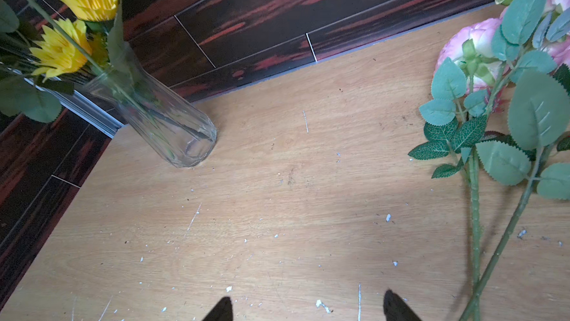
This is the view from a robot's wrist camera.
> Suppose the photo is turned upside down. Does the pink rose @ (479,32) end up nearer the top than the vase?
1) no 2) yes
1
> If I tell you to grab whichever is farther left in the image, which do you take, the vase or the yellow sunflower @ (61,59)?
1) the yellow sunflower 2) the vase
1
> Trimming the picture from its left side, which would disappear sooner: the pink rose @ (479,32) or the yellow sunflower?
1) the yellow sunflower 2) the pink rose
1
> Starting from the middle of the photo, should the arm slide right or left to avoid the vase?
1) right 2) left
1
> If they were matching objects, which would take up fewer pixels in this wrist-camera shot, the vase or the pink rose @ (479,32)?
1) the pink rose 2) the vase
2
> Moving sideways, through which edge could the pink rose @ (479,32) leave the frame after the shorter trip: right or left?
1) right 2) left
1
